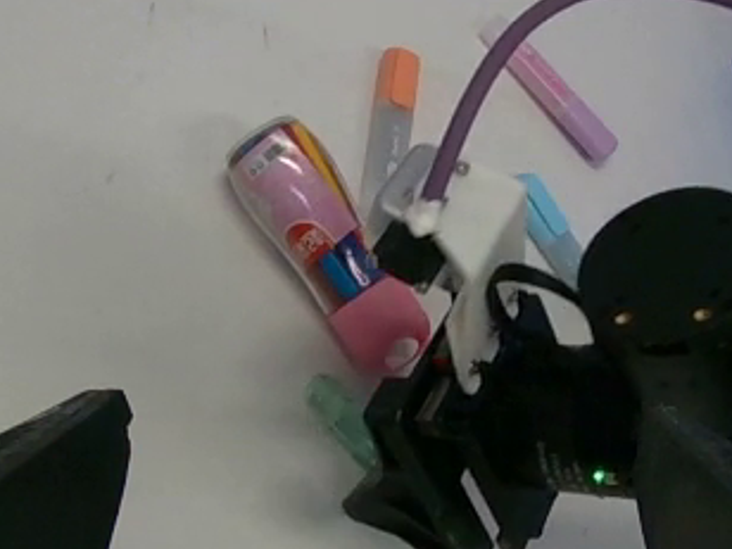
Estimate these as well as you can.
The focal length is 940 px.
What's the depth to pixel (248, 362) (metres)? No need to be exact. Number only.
0.44
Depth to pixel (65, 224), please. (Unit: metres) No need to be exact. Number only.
0.43
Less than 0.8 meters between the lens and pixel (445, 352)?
Yes.
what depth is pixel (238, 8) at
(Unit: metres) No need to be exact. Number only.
0.53
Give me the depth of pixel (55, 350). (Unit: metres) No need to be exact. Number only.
0.41
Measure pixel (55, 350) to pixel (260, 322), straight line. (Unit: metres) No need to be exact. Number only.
0.10
